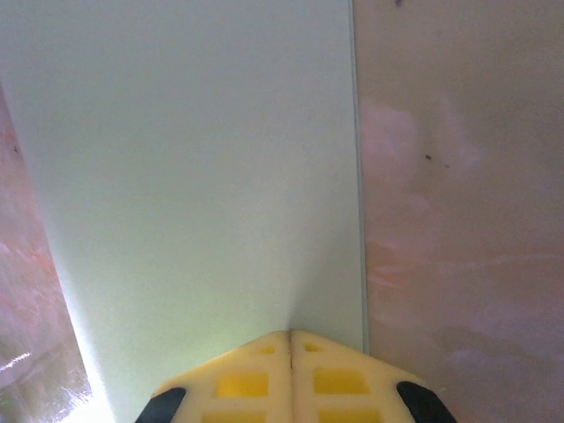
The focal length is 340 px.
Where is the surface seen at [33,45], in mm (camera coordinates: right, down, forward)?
(-87, -58, 117)

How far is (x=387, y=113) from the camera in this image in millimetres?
66

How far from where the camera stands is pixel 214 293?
4.04 inches

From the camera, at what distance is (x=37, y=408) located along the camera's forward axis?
236 millimetres

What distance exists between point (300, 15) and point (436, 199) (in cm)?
4.5

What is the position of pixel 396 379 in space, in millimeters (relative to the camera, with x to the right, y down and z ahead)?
(21, 32, 64)

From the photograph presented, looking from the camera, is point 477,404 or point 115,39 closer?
point 477,404

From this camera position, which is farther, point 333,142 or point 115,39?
point 115,39

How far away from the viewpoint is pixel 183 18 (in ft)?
0.264

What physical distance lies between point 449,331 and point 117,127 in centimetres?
10.5

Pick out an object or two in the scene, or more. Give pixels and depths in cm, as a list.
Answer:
- sheet (194, 176): 9.3 cm

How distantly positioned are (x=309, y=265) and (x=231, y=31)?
5.7 cm

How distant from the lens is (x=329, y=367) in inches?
2.79

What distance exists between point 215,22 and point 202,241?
0.185 ft

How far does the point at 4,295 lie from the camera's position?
8.11 inches

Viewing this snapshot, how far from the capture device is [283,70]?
7.3 centimetres

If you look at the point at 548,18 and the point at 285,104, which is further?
the point at 285,104

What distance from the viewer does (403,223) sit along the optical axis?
0.232 feet
